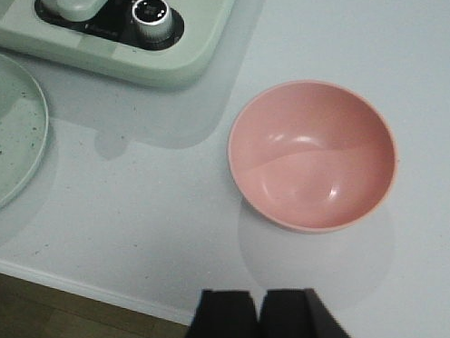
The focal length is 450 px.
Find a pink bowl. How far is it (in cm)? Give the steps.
Position in the image: (312, 156)
Edge pixels: (268, 90), (354, 220)
Size in pixels = √((354 − 268)² + (220 − 90)²) = 156 px
Real size ≈ 13.2 cm
Distance = focal length × real size ÷ size in pixels = 450 × 13.2 ÷ 156 = 38.1 cm
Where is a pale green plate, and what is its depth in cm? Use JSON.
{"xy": [5, 117], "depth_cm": 41.7}
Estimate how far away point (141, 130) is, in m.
0.423
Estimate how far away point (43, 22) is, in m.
0.390
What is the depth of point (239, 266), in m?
0.377
